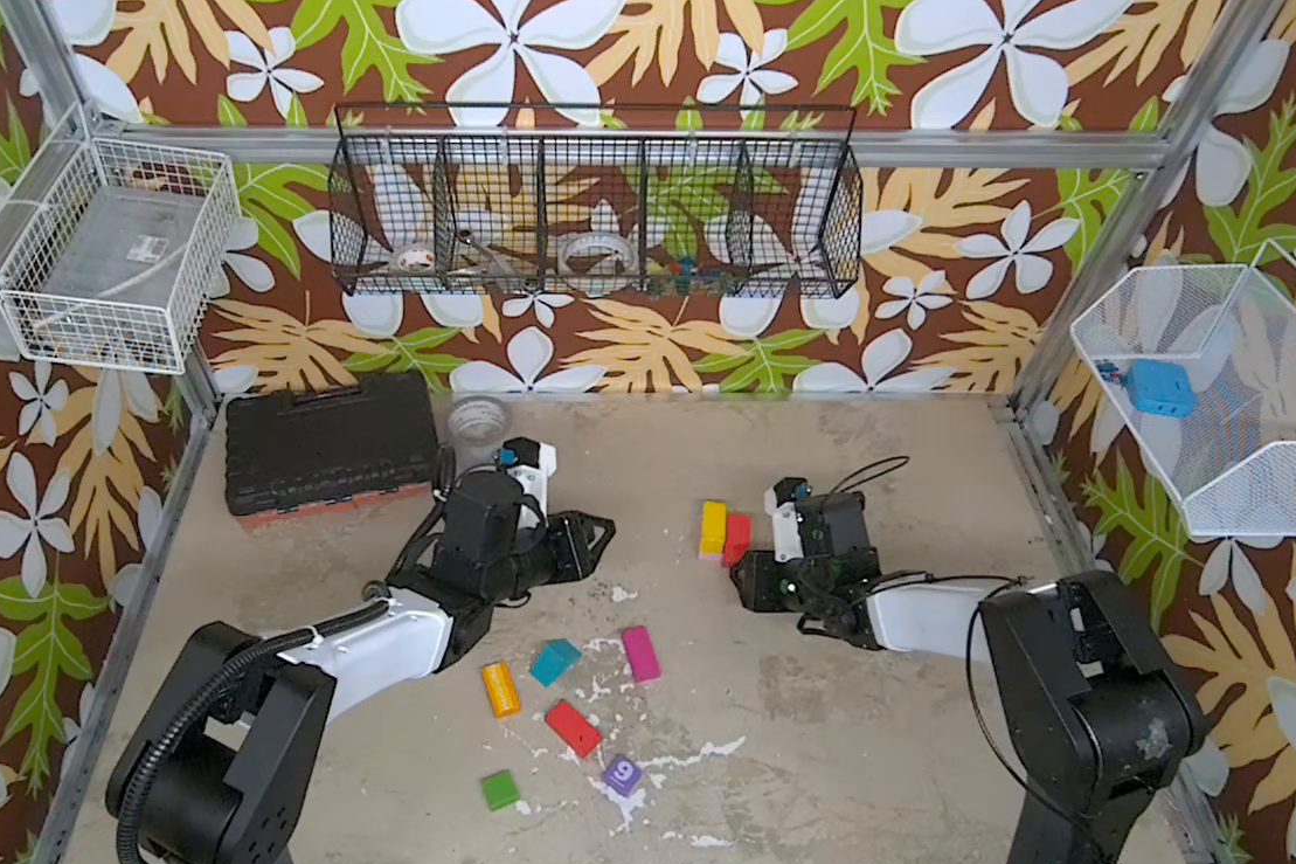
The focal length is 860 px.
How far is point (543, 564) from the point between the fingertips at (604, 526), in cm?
12.1
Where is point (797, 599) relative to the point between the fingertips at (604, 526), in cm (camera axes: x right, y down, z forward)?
19.9, 7.4, -2.1
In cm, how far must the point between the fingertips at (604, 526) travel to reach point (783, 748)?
30.2
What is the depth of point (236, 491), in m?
1.052
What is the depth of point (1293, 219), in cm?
80.4
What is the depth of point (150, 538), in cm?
112.6
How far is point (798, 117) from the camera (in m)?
0.939
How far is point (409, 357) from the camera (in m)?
1.219
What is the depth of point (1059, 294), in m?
1.132
